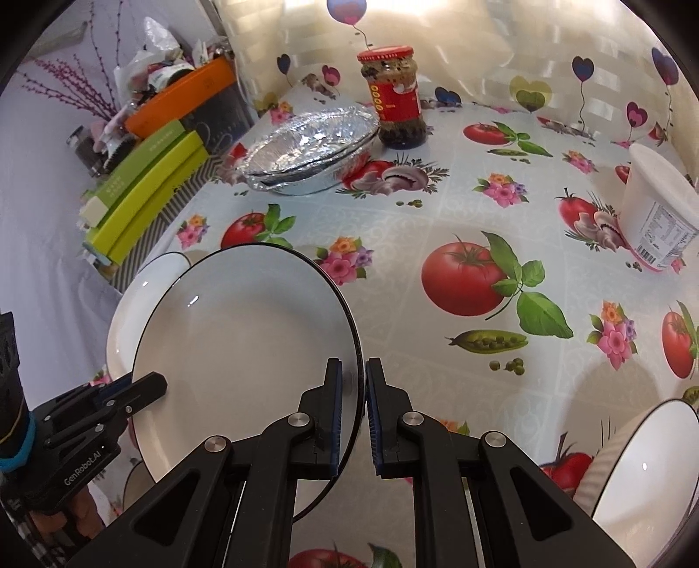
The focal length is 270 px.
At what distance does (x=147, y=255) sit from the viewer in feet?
1.217

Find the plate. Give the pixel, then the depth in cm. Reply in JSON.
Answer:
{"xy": [244, 349], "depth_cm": 16.3}

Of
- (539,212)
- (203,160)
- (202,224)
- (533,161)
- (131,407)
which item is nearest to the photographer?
(131,407)

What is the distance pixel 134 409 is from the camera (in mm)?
122

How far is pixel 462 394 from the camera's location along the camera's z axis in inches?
6.03

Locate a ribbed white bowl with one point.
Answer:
[646, 463]

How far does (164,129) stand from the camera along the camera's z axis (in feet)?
1.063

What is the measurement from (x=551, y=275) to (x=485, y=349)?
90 mm

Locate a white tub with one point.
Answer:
[659, 210]

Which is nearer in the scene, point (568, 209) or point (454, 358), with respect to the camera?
point (454, 358)

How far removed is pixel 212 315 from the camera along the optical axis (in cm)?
17.7

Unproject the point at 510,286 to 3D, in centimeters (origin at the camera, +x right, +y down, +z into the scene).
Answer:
(12.3, -0.8, 17.9)

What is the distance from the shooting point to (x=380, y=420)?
79mm

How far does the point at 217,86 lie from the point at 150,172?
0.800 ft

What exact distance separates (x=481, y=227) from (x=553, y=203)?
99 millimetres

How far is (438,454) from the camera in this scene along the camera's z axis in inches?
2.38

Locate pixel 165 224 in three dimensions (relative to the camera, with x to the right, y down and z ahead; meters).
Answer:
(-0.329, -0.130, 0.388)

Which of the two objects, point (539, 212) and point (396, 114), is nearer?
point (539, 212)

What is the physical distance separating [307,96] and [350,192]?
0.299m

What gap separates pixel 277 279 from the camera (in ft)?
0.526
